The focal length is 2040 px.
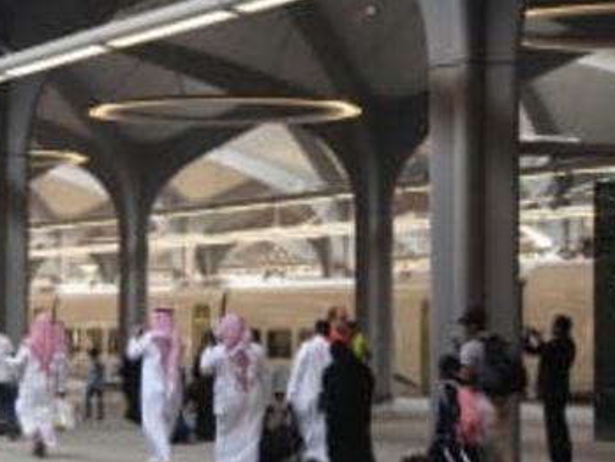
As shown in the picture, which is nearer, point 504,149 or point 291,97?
point 504,149

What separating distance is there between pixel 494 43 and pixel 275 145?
1739 inches

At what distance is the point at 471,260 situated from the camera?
845 inches

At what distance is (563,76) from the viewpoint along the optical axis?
50662mm

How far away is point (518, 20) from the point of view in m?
21.4

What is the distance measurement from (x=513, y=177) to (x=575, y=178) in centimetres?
3090

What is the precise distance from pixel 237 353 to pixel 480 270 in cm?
399

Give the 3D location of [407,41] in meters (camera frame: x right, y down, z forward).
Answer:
(1.82, -3.45, 37.34)

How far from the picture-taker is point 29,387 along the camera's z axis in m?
22.8

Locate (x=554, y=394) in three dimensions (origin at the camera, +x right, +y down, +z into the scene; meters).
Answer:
(2.29, 1.52, 19.61)

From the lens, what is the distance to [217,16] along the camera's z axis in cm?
1895

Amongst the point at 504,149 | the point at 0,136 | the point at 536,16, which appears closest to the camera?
the point at 504,149

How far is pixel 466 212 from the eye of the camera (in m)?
21.5

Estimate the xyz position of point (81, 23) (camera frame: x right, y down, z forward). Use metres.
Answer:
(-3.53, -3.25, 31.74)

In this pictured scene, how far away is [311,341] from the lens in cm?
2027

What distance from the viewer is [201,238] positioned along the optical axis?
57.5 metres

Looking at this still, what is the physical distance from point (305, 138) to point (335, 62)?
18.9 metres

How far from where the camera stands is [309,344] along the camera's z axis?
1989cm

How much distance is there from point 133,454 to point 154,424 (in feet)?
11.4

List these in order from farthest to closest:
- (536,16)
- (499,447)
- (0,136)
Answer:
1. (0,136)
2. (536,16)
3. (499,447)

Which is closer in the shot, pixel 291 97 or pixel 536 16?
pixel 536 16

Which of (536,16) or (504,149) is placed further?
(536,16)

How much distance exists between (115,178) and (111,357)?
25.8 ft
